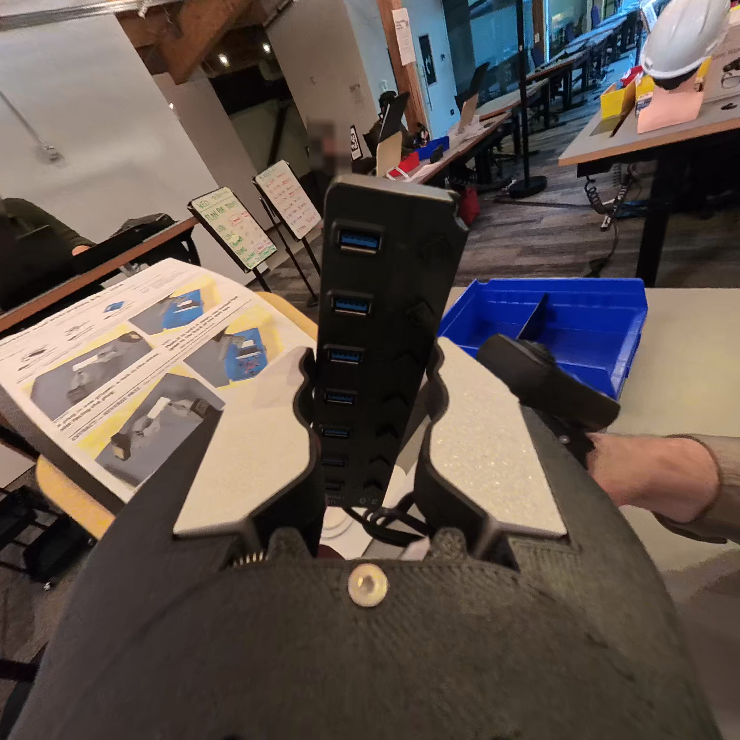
From this vantage point, how far off is the spot at pixel (x=134, y=181) in mm? Answer: The spot at pixel (x=134, y=181) lies at roughly 3468 mm from the camera.
Let me check the distance from the spot at pixel (x=358, y=545) to the spot at pixel (x=496, y=486). (in mm) Answer: A straight line from the spot at pixel (x=358, y=545) to the spot at pixel (x=496, y=486) would be 442 mm long.
Looking at this photo, what's the depth of the spot at pixel (x=103, y=387) in mm? Answer: In this image, the depth of the spot at pixel (x=103, y=387) is roughly 361 mm.
Measure the straight-line distance from the spot at pixel (x=288, y=568) to the spot at pixel (x=8, y=265). (in mm) Answer: The spot at pixel (x=288, y=568) and the spot at pixel (x=8, y=265) sit about 1749 mm from each other.
What depth does the camera see the spot at pixel (x=358, y=545) at in mm? Answer: The photo places the spot at pixel (x=358, y=545) at a depth of 445 mm.
